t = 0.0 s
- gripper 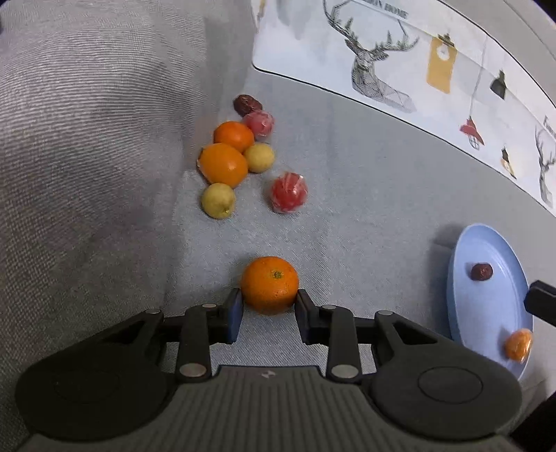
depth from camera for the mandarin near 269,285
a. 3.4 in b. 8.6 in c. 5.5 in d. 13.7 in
c.
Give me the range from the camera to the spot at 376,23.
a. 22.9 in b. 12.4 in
b.
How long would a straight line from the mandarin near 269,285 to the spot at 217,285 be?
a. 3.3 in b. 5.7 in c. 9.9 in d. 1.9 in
d.
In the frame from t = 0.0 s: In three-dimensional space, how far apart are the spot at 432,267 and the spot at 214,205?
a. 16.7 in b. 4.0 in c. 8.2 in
c.
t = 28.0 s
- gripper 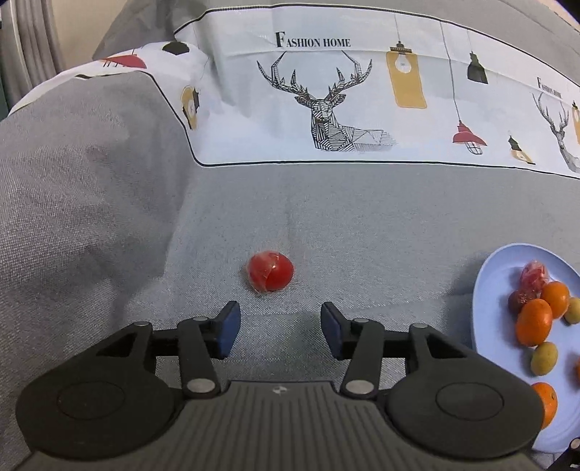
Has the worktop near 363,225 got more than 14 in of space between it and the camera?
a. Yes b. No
b.
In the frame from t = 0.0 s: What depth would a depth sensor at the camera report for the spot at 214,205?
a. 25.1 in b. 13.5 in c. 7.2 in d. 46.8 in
c.
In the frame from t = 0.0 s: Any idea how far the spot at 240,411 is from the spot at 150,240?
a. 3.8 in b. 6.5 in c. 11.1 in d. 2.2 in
a.
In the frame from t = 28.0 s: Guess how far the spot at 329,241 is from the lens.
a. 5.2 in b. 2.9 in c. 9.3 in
c.
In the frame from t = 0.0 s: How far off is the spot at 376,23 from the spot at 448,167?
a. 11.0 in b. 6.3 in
a.
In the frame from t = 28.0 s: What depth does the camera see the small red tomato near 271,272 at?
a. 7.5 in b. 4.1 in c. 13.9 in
a.
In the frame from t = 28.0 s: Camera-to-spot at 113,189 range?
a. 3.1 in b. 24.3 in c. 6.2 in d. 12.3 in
c.
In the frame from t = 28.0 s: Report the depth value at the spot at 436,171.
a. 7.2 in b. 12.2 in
b.
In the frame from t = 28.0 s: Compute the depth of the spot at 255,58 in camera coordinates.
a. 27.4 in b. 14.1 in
b.
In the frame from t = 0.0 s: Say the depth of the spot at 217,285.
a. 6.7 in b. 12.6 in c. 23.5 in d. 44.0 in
a.
